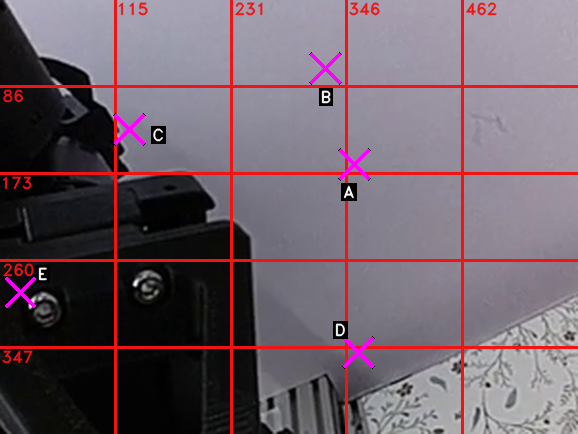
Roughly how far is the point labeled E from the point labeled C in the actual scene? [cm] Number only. 53.1
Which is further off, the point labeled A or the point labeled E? point labeled A
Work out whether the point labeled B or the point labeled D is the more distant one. point labeled D
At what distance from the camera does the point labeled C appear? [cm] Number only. 62.9
